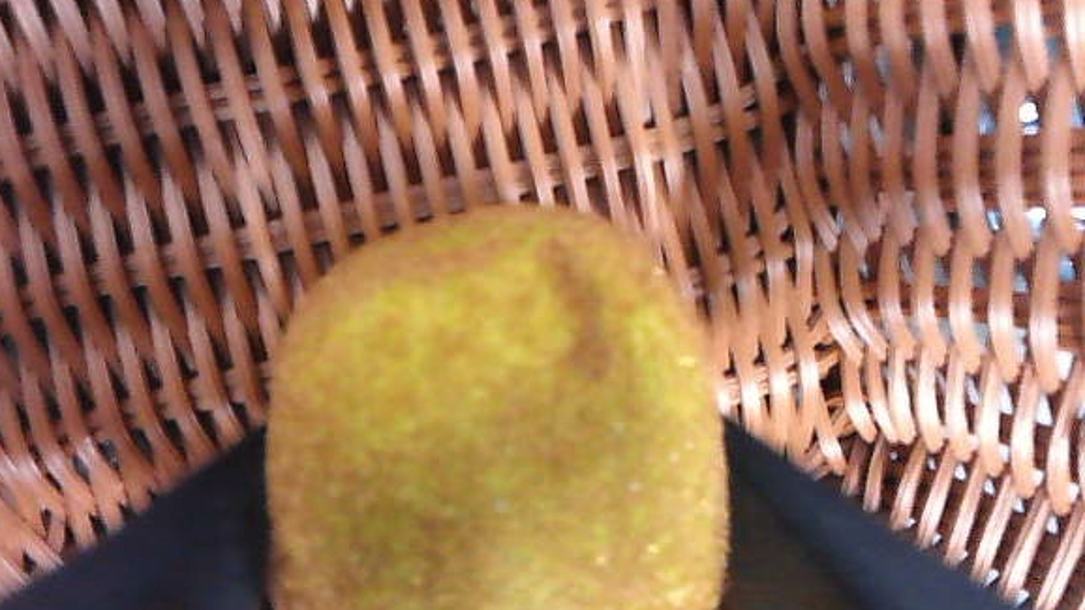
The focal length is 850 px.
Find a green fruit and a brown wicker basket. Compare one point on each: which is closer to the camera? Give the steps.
Green fruit: at (498, 475), depth ≈ 8.8 cm
Brown wicker basket: at (761, 19), depth ≈ 12.7 cm
Comparison: 8.8 < 12.7
Answer: green fruit
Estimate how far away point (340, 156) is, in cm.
12.9
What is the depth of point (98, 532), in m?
0.138
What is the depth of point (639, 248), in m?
0.103
